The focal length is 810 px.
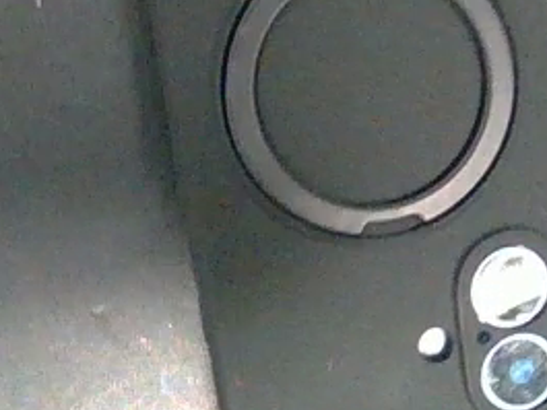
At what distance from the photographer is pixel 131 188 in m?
0.159

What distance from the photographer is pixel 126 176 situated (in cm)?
15.8

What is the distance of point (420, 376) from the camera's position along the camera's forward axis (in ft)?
0.570

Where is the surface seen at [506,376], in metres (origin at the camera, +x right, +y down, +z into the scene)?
(0.049, 0.036, 0.176)

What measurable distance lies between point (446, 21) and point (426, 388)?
0.076m

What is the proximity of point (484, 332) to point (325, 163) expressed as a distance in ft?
0.163

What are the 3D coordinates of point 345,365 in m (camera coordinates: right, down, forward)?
(0.015, 0.033, 0.171)

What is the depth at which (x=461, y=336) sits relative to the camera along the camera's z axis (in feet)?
0.569

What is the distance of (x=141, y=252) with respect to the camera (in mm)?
161

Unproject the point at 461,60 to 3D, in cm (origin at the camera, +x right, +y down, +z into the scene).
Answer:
(3.8, -2.9, 16.6)

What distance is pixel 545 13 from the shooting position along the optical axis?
0.550ft

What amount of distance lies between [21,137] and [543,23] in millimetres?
107

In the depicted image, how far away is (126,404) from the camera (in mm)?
165

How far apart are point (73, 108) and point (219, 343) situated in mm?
56

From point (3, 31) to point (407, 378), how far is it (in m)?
0.108

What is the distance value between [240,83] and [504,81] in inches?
2.14

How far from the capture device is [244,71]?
159 millimetres

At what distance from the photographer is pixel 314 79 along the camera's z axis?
16.2 cm
